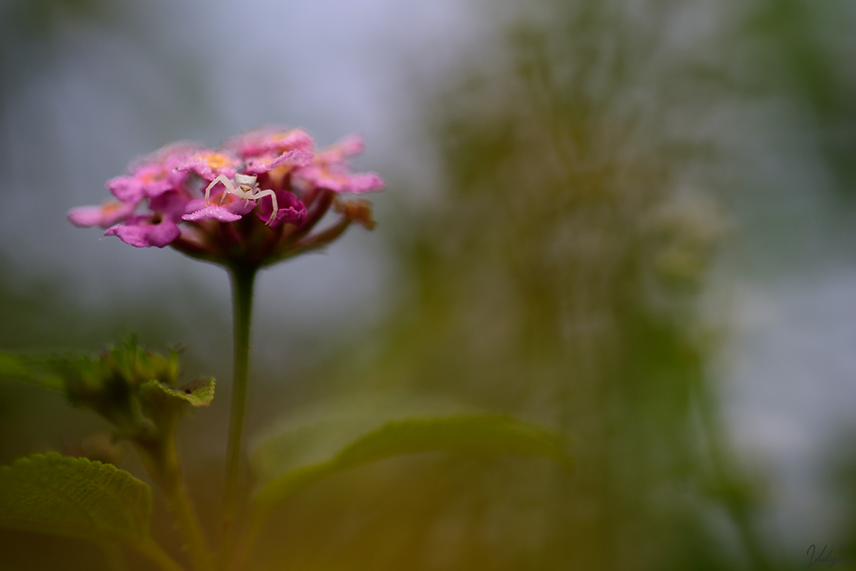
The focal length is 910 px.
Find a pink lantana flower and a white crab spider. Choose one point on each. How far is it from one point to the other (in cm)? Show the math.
Pink lantana flower: pixel (232, 193), depth ≈ 8.7 cm
White crab spider: pixel (243, 190), depth ≈ 8.8 cm
Gap in the image plane ≈ 0.1 cm
Depth gap = 8.8 - 8.7 = 0.1 cm
Distance = sqrt(gap in the image plane^2 + depth gap^2) = sqrt(0.1^2 + 0.1^2) = 0.1 cm
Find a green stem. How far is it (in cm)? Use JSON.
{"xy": [237, 399], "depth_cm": 9.0}
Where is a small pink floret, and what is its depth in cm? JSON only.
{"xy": [145, 232], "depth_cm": 8.8}
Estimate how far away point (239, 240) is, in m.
0.092
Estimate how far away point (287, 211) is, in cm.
8.8
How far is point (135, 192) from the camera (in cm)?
9.4
